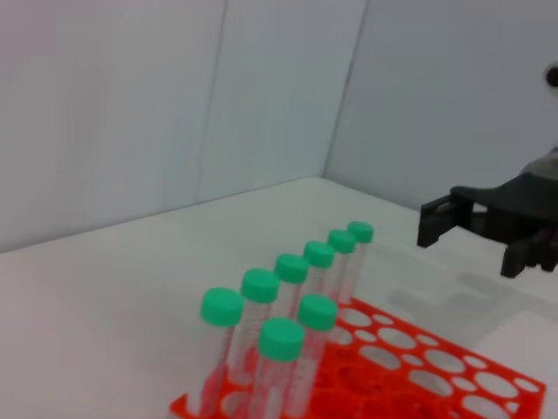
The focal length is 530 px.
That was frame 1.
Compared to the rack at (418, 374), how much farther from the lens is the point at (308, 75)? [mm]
452

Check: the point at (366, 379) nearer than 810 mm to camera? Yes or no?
Yes.

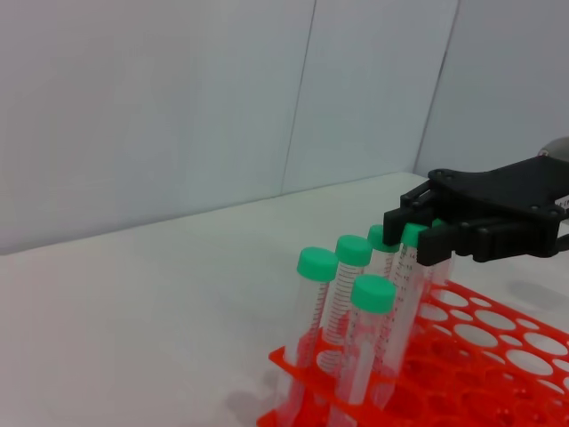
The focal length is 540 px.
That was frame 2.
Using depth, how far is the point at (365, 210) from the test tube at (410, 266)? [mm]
458

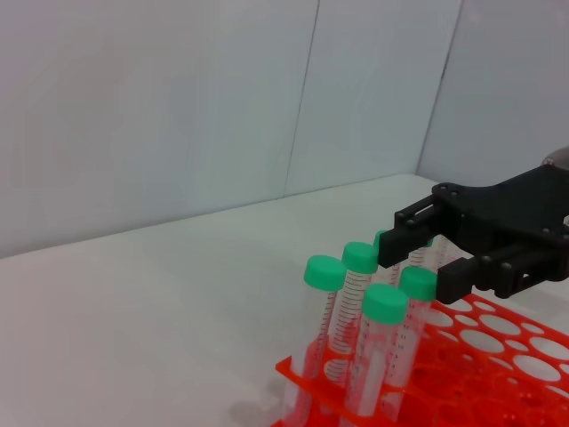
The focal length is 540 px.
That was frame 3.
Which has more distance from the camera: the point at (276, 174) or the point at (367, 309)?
point at (276, 174)

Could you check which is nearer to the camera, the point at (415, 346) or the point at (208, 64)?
point at (415, 346)

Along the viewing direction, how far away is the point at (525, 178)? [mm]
311

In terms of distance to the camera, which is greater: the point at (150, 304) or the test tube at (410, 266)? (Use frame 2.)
point at (150, 304)

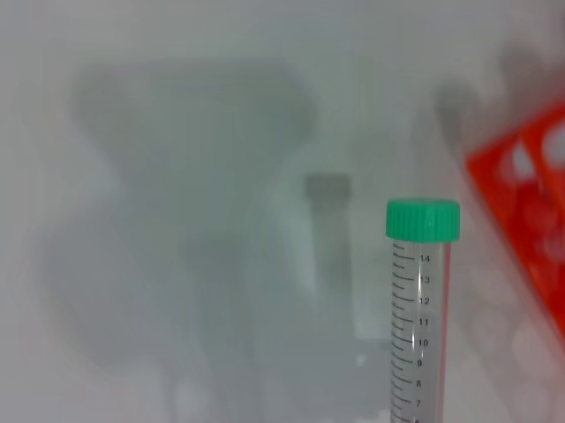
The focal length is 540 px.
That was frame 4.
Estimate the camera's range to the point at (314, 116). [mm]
253

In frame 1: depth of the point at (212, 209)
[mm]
717

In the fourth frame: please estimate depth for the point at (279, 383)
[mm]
243

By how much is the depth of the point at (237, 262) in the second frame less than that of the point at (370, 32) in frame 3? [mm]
207

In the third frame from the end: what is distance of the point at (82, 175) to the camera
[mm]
502

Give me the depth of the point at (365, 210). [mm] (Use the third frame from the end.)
743

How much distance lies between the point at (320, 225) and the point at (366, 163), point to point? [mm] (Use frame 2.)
253

